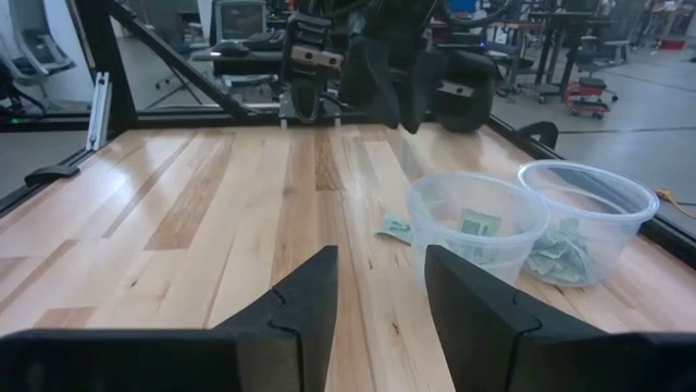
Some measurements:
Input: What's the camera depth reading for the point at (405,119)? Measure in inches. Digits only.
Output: 10.7
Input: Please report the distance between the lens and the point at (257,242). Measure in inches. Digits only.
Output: 14.7
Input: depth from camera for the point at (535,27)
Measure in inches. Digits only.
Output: 140.8
